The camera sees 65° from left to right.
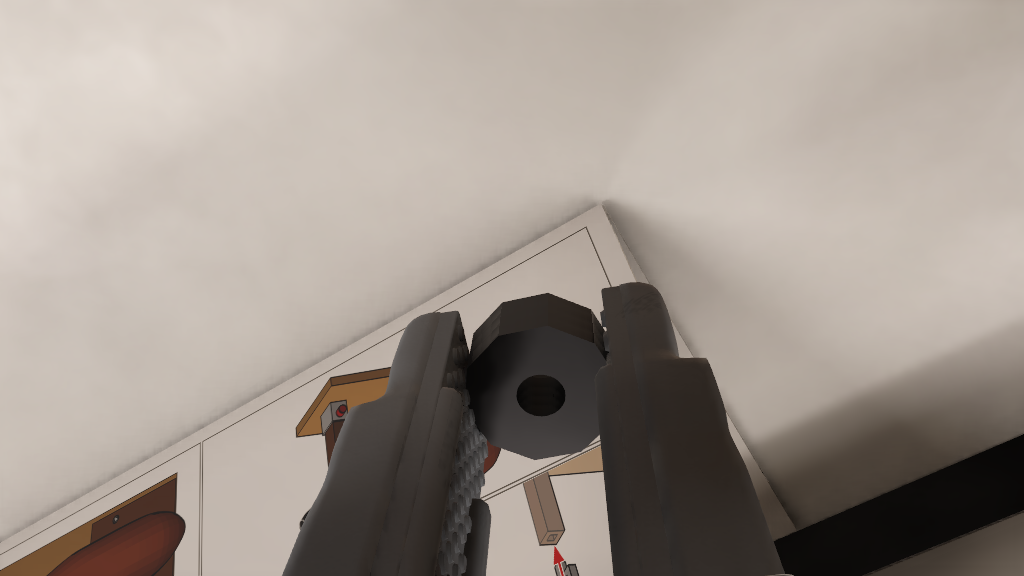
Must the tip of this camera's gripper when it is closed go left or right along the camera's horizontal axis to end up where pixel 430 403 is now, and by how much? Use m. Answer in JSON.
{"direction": "left", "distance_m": 0.018}

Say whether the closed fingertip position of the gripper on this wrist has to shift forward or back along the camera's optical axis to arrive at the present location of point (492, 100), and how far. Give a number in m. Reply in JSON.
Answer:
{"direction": "forward", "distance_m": 0.157}

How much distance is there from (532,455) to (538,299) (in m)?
0.03

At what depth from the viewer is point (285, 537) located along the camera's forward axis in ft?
1.03

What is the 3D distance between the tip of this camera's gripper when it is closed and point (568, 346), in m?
0.02

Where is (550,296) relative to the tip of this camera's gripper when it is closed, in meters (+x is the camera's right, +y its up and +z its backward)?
(0.001, 0.013, 0.006)

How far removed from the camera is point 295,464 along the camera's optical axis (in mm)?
330

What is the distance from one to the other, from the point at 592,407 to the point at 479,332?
2.5 centimetres

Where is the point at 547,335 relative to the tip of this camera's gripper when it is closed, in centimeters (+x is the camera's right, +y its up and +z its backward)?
(0.0, 0.6, 1.7)

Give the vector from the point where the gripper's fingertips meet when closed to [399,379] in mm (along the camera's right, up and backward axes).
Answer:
(-24, 0, 25)

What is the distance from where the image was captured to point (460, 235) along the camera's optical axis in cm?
33.2

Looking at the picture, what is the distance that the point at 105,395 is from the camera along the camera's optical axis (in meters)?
0.37

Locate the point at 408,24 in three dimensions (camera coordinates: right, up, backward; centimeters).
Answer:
(-3.9, 9.9, -29.9)

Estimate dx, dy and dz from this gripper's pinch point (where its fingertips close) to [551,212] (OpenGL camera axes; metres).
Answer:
(0.010, 0.045, -0.174)

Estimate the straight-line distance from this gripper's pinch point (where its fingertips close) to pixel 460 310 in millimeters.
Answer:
177

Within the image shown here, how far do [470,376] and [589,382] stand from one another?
2.1 cm

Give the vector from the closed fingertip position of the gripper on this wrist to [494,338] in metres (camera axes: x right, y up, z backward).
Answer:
(-0.009, 0.006, 0.015)

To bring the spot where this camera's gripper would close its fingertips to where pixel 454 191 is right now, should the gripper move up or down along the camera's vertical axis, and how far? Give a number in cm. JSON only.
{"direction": "up", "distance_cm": 5.3}

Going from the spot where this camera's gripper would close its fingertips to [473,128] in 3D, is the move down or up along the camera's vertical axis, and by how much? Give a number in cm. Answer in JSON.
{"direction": "up", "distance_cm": 7.7}

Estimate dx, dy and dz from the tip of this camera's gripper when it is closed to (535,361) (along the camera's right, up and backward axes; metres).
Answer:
(-0.002, 0.001, 0.014)
